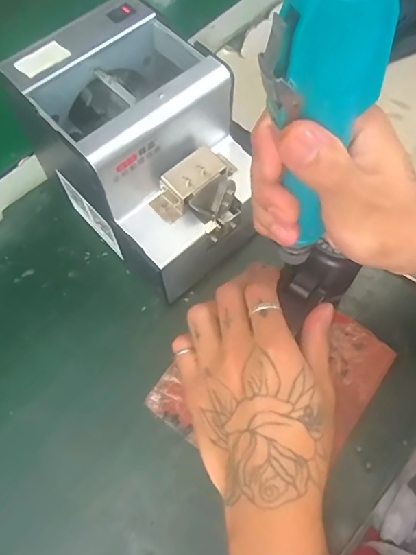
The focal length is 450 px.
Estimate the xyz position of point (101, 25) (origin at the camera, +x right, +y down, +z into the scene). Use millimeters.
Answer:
(-80, -187, 331)

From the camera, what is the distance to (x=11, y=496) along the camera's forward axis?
13.22 inches

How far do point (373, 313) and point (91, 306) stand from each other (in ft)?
0.810

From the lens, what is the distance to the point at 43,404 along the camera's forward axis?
36.3 cm

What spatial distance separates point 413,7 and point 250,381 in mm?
543

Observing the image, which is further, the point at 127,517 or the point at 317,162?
the point at 127,517

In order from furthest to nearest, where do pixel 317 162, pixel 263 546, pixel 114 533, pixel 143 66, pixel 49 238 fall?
pixel 49 238
pixel 143 66
pixel 114 533
pixel 263 546
pixel 317 162

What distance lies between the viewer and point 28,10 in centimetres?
88.9

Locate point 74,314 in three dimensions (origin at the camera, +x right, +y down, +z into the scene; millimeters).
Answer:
(-118, 33, 397)

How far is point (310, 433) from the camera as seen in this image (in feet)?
0.870

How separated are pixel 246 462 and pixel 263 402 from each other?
3.7 cm

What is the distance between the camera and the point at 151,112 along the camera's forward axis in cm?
30.5

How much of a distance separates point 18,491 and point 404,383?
1.046 feet

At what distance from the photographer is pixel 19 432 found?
353 mm

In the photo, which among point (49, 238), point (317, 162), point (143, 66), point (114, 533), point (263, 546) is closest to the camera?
point (317, 162)

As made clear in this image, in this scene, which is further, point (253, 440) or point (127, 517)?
point (127, 517)

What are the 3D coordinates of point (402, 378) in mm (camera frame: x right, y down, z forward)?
(165, 85, 384)

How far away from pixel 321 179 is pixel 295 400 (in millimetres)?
131

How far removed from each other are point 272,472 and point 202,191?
0.631 ft

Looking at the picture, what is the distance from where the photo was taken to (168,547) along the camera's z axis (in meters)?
0.324

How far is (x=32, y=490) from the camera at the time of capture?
335 millimetres

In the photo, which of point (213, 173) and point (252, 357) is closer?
point (252, 357)

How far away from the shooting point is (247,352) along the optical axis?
0.281 metres
